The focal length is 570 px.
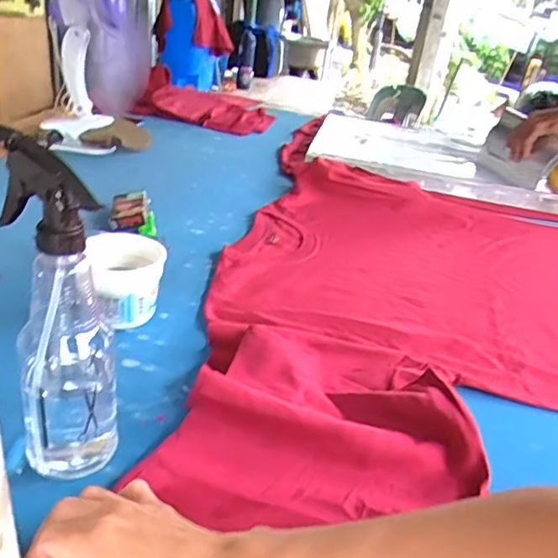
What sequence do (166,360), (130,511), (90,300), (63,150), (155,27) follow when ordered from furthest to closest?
(155,27) > (63,150) > (166,360) > (90,300) > (130,511)

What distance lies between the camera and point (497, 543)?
0.311m

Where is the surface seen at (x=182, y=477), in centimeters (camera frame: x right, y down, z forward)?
(-7.5, 15.4, 44.4)

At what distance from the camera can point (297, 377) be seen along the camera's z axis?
1.791 ft

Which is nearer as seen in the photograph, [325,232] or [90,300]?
[90,300]

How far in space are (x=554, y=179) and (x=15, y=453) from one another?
118.4 centimetres

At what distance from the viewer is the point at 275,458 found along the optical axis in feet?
1.526

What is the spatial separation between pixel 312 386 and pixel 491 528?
0.807 ft

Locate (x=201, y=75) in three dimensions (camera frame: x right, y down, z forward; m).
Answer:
(-0.305, -0.799, 2.241)

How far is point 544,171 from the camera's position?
1.238 metres

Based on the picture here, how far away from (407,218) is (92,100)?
2.117 feet

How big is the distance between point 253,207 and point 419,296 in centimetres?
35.9

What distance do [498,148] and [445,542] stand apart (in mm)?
1209

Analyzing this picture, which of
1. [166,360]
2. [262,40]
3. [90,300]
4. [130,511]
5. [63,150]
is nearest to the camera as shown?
[130,511]

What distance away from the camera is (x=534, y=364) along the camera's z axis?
0.652 metres

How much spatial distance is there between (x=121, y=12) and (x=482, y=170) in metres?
0.904

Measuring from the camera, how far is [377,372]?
588 millimetres

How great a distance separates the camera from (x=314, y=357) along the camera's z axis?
58.7 centimetres

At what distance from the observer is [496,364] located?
2.122 feet

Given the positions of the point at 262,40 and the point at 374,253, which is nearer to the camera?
the point at 374,253

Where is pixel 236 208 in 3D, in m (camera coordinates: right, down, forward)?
(-0.073, -0.120, 0.979)

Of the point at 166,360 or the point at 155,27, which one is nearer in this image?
the point at 166,360

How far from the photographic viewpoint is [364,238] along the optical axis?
0.910m
